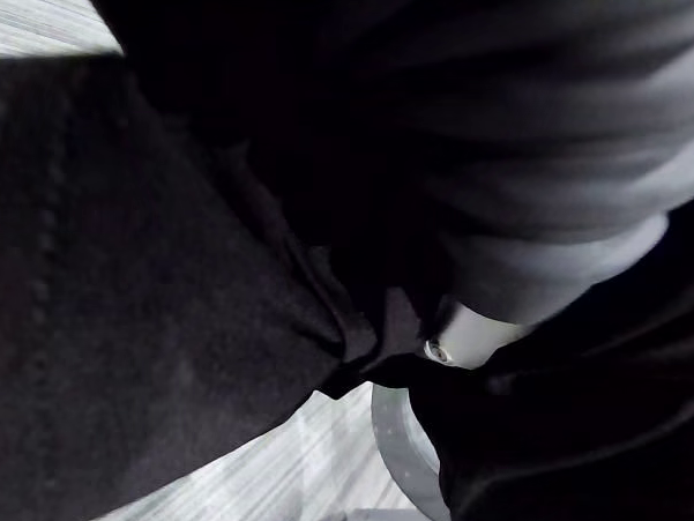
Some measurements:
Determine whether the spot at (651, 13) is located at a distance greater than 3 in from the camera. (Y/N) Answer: N
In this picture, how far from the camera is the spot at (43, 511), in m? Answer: 0.069 m
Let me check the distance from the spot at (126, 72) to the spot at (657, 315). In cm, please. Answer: 13.5 cm
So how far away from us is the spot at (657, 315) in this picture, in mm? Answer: 86 mm
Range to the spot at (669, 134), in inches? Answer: 1.4 in
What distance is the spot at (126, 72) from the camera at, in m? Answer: 0.073 m
